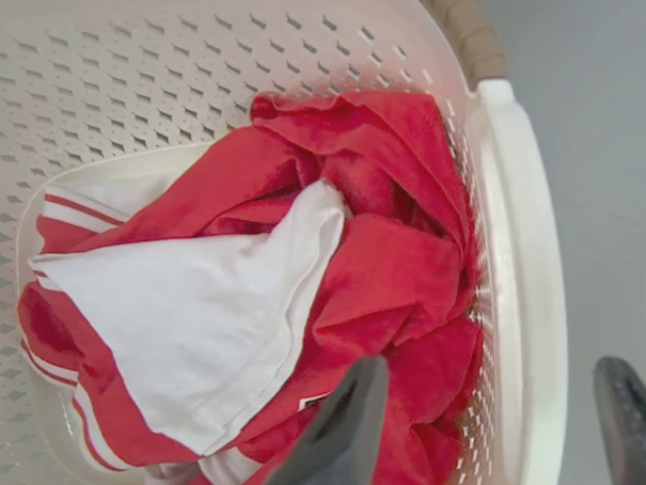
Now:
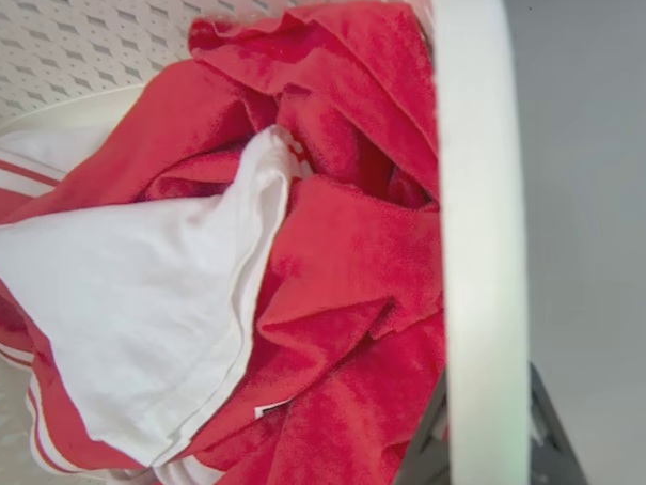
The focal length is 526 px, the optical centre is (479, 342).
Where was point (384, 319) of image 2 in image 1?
moved
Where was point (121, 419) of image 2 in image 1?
moved
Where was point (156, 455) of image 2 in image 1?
moved
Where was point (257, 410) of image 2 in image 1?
moved
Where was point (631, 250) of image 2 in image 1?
[570, 324]
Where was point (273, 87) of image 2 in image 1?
moved
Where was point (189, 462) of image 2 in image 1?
moved
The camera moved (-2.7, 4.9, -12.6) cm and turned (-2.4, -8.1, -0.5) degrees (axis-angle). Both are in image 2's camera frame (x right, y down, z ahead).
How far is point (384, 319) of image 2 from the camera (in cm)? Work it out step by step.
Match in image 1: it moved, so can't triangulate
Estimated depth ≈ 18.7 cm
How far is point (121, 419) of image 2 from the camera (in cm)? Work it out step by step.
Match in image 1: it moved, so can't triangulate
Estimated depth ≈ 20.3 cm
